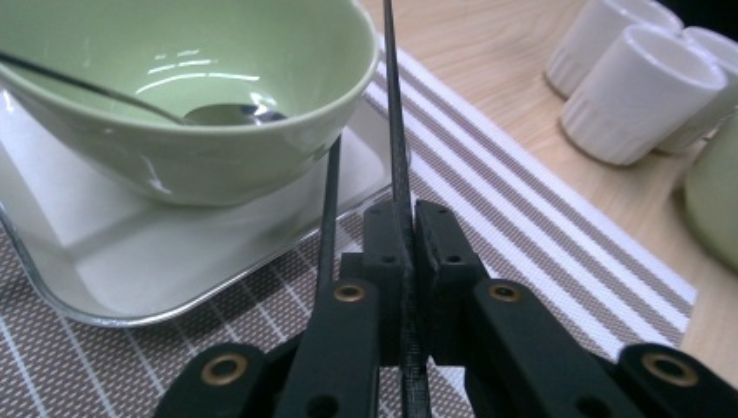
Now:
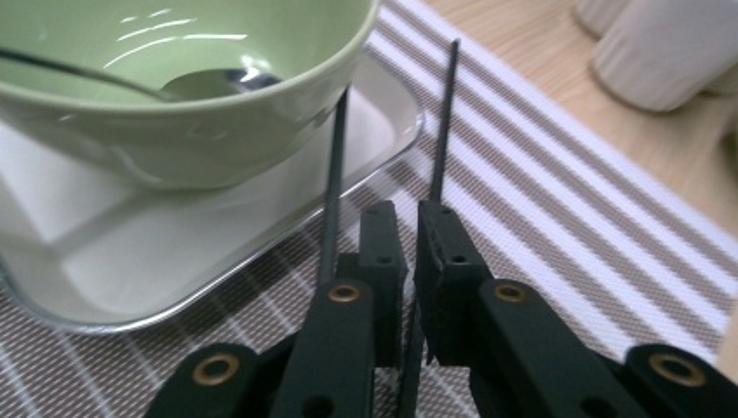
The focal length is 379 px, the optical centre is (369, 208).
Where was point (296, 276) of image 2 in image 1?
[290, 290]
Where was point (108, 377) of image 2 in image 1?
[110, 372]
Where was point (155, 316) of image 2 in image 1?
[162, 314]
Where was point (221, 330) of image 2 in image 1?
[219, 335]
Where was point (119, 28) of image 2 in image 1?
[151, 63]
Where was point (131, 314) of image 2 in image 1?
[139, 312]
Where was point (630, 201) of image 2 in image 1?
[592, 241]
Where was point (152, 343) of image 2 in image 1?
[153, 344]
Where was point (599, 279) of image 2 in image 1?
[563, 309]
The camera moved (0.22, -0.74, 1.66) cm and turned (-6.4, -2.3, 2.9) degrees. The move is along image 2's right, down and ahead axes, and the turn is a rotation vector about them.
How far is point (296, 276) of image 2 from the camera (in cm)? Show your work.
Match in image 1: (290, 290)
Lens distortion: small
Corrected for the turn = (290, 290) rotated by (6.4, 2.3, -2.9) degrees = (310, 250)
Shift in y = 250 - 276 = -26 px
Pixels from centre = 250 - 208 = 42 px
Depth = (focal length * move down - pixels from centre * move ahead) / shift = (379 * (-0.74) - 42 * 1.66) / (-26) = (-280.46 - 69.72) / (-26) = -350.18 / (-26) = 13.5 cm
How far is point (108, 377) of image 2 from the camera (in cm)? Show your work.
Match in image 1: (110, 372)
Lens distortion: small
Corrected for the turn = (110, 372) rotated by (6.4, 2.3, -2.9) degrees = (149, 332)
Shift in y = 332 - 377 = -45 px
Pixels from centre = 332 - 208 = 124 px
Depth = (focal length * move down - pixels from centre * move ahead) / shift = (379 * (-0.74) - 124 * 1.66) / (-45) = (-280.46 - 205.84) / (-45) = -486.3 / (-45) = 10.8 cm
